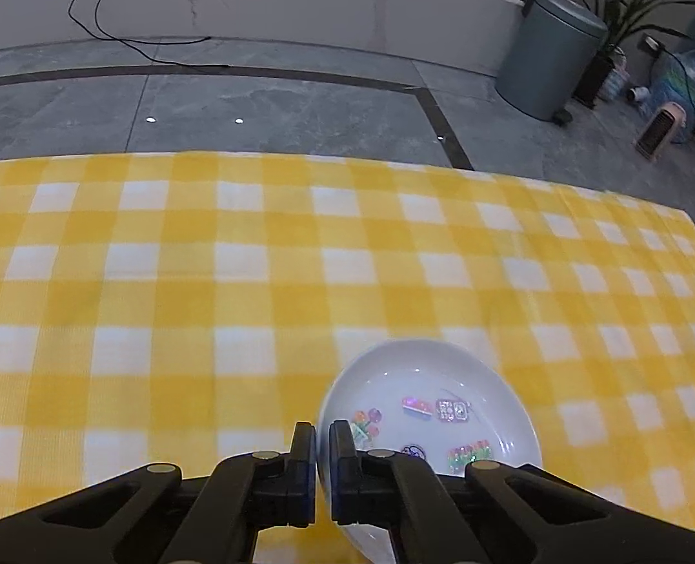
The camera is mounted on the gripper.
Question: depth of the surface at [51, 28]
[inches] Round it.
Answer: Around 43 in.

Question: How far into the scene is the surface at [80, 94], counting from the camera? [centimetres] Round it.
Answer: Around 100 cm.

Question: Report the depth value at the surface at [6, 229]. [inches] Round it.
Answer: Around 10 in.

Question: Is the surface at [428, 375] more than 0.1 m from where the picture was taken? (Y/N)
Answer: Y.

